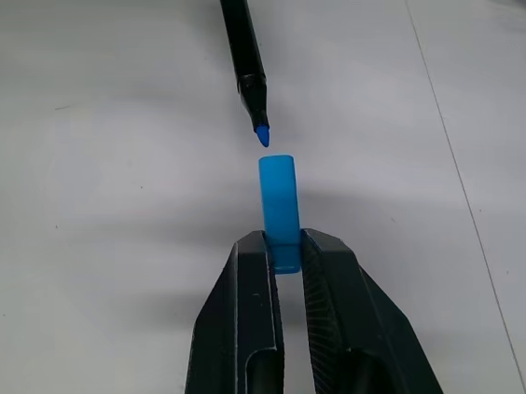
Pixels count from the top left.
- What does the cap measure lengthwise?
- ~3.2 cm
